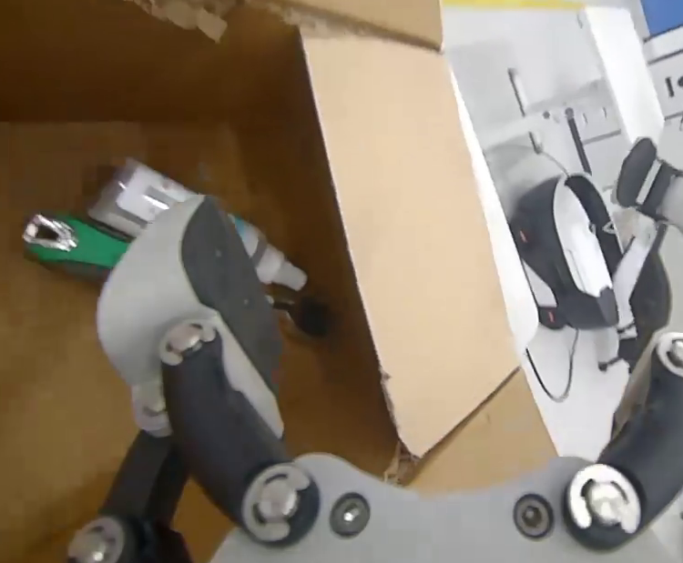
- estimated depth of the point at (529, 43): 242 cm.
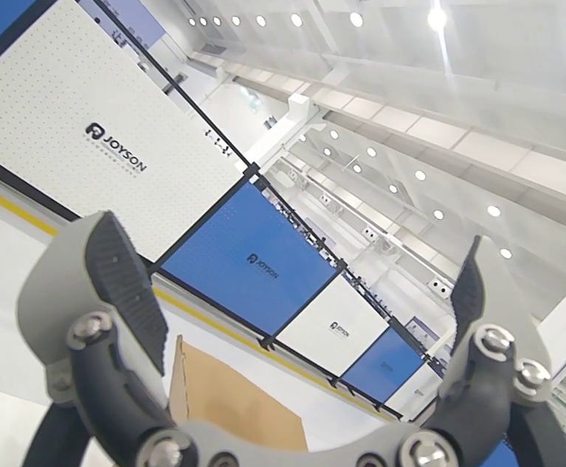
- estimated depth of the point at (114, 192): 238 cm.
